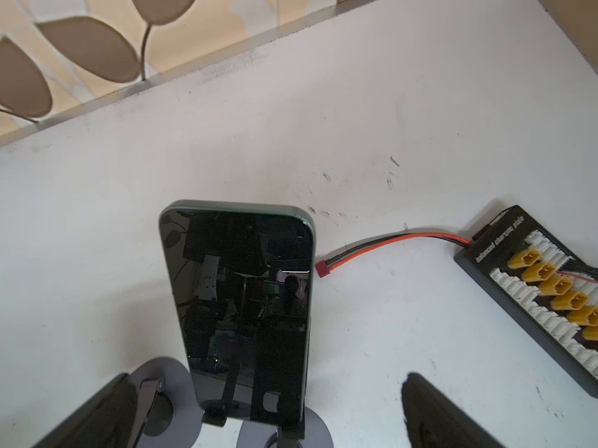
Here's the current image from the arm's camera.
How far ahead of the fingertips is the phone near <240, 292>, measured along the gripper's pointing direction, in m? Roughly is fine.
0.05 m.

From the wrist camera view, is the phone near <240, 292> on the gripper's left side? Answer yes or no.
Yes.

